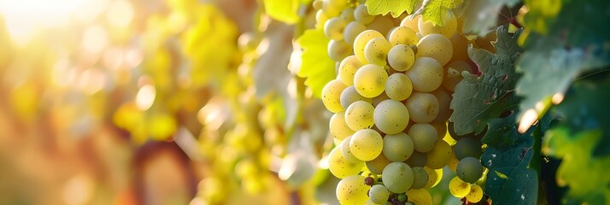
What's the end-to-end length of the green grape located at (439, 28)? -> 1.7 cm
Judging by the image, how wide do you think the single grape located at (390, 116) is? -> 1.6 cm
